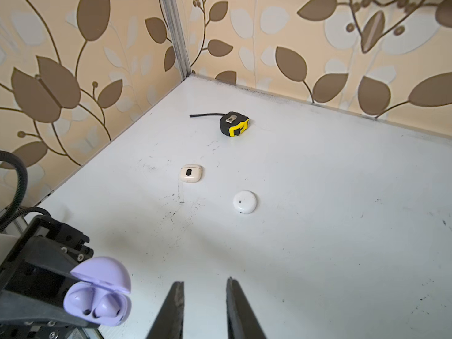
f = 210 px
how far till the fingertips are even with the closed round white case @ x=244, y=202
Answer in a sentence. Counting only the direction the gripper points, the closed round white case @ x=244, y=202 is ahead of the jaw tips by 31 cm.
which way to nudge the arm for the closed cream case @ x=190, y=172, left or right
Answer in a sentence. Relative to the gripper, the closed cream case @ x=190, y=172 is on the left.
Estimate the left/right move needed to align the gripper with the closed round white case @ x=244, y=202. Answer in a sentence. To be in line with the closed round white case @ x=244, y=202, the fingertips should slide 9 cm to the right.
What's the z-distance of the closed cream case @ x=190, y=172 from the camera? Answer in a sentence. Looking through the camera, the closed cream case @ x=190, y=172 is about 51 cm away.
